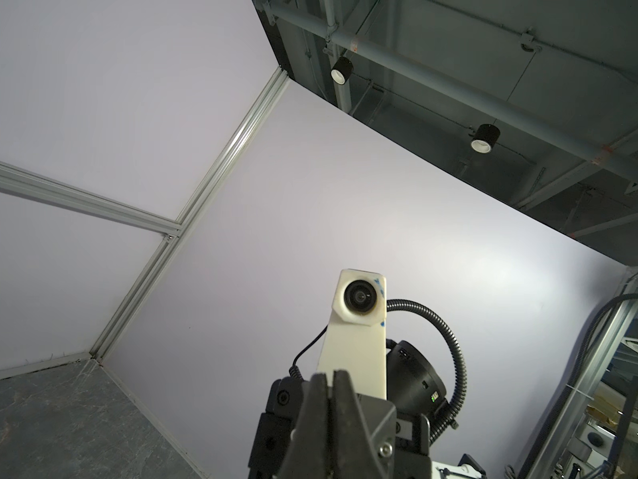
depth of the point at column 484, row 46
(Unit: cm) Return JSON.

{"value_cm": 228.8}

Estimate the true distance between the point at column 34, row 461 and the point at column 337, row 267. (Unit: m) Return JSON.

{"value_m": 0.664}

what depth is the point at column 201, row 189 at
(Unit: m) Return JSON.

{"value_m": 0.801}

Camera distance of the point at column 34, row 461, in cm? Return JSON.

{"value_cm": 48.3}

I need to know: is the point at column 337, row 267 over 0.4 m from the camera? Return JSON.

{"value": true}

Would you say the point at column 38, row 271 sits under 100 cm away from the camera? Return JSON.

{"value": true}

